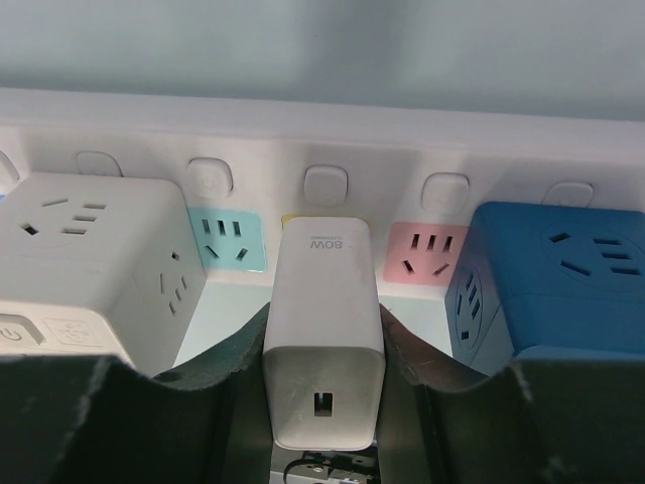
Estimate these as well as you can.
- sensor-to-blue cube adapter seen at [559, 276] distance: 11 centimeters
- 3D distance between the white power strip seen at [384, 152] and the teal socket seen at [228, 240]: 7 centimeters
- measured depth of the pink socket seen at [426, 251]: 15 centimeters
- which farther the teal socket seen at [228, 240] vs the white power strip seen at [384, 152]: the teal socket
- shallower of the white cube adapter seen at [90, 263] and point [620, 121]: the white cube adapter seen at [90, 263]
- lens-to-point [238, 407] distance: 8 centimeters
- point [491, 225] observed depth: 12 centimeters
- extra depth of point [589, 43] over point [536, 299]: 3 centimeters
